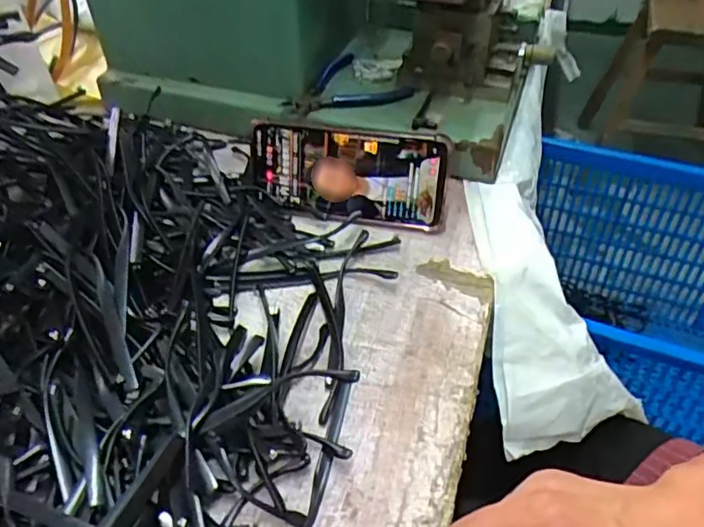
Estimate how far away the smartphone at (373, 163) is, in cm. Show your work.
Edge pixels: (249, 162), (445, 184)
Actual size parallel to the image plane ≈ 16.3 cm
Size in pixels = √((445 − 249)² + (184 − 162)²) = 197 px
Focal length ≈ 610 px
Depth = focal length × actual size / size in pixels = 610 × 16.3 / 197 = 50.5 cm
